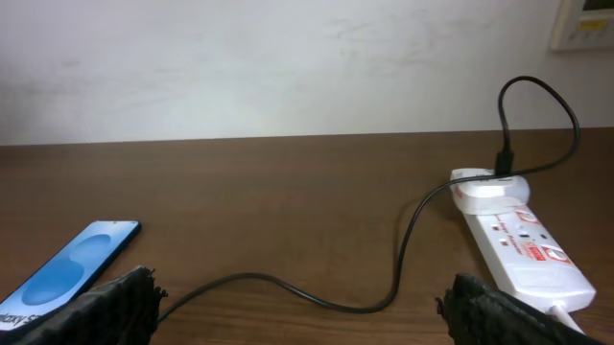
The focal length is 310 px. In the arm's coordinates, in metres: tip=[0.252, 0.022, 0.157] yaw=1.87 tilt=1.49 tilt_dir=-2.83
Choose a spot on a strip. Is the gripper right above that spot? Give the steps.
Strip: pixel (518, 243)
Going straight down, the gripper lands: below the image
Gap right in the image ~ 0.192 m
Gap up in the image ~ 0.160 m
Image right, in the arm's axes = (cos(yaw), sin(yaw)) = (cos(1.87), sin(1.87)) = (-0.295, 0.956)
Image up, in the arm's axes = (-sin(yaw), cos(yaw)) = (-0.956, -0.295)
Move = gap right * image right + gap up * image up = 0.192 * (-0.295, 0.956) + 0.160 * (-0.956, -0.295) = (-0.210, 0.136) m
Target = tip + move = (0.252, 0.022) + (-0.210, 0.136) = (0.042, 0.158) m
Distance to move = sqrt((-0.210)**2 + 0.136**2) = 0.250 m
Lined up (within 0.02 m)? 0.250 >= 0.02, so no
